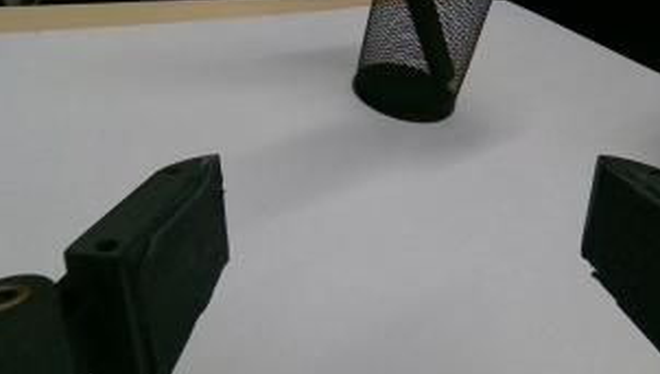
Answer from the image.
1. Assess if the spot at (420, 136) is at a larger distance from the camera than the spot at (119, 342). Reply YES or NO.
YES.
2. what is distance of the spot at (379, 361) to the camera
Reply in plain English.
The z-distance from the camera to the spot at (379, 361) is 18.9 cm.
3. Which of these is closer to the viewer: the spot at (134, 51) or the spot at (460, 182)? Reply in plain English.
Checking the spot at (134, 51) against the spot at (460, 182), the one with less depth is the spot at (460, 182).
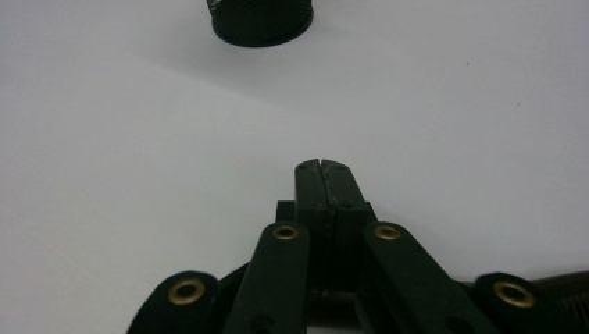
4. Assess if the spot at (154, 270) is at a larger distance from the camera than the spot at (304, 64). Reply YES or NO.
NO.
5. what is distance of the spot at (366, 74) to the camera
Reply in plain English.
The z-distance from the camera to the spot at (366, 74) is 20.0 cm.
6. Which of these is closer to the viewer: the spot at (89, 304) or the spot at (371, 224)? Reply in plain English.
Checking the spot at (89, 304) against the spot at (371, 224), the one with less depth is the spot at (371, 224).
